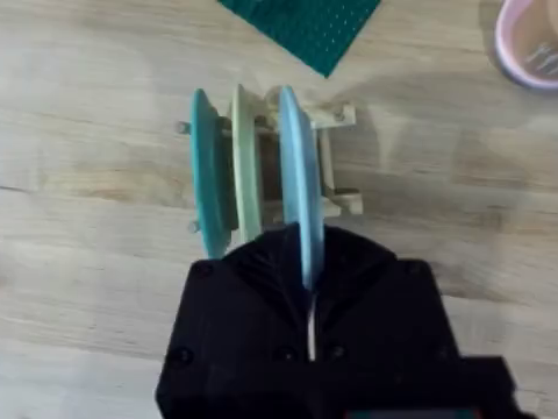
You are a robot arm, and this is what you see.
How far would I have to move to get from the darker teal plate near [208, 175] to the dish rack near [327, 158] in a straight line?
Approx. 126 millimetres.
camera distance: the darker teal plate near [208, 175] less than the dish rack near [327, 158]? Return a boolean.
True
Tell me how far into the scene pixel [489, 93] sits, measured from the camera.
Approx. 309 millimetres.
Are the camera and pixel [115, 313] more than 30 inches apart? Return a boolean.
False
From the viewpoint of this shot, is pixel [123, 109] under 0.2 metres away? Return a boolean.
False
